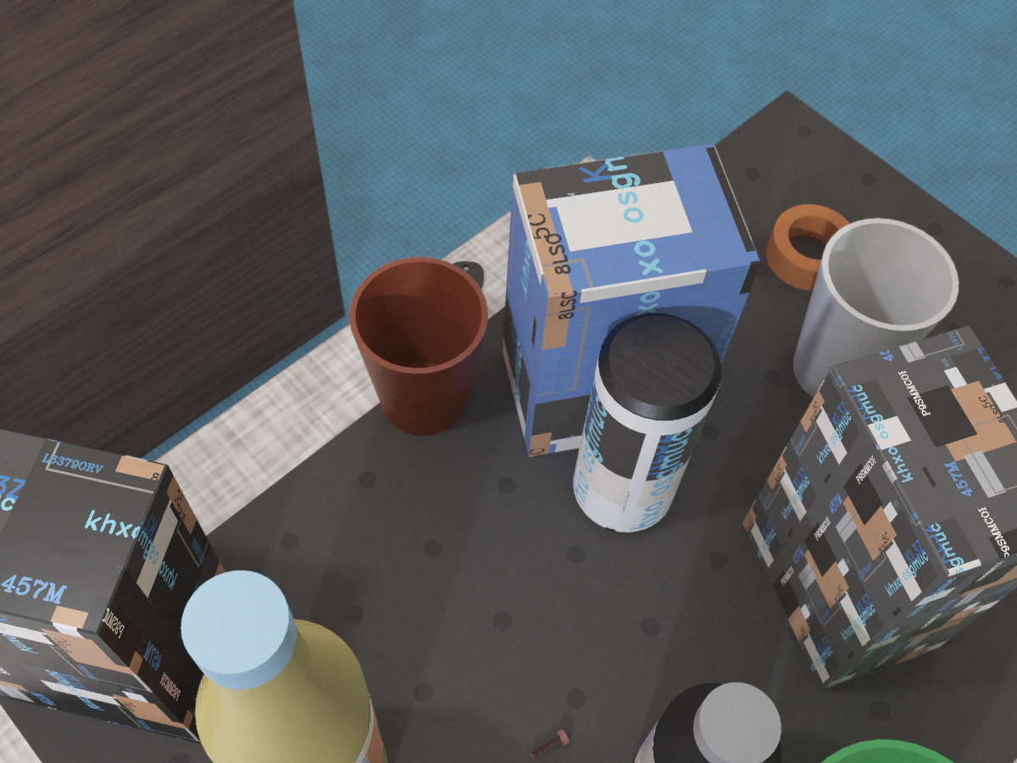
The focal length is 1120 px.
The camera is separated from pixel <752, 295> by 65.9 cm.
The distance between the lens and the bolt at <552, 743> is 52.4 cm.
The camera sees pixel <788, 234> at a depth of 67.3 cm.
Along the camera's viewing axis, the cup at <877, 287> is 60.4 cm out.
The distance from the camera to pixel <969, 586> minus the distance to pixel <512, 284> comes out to -12.1 cm.
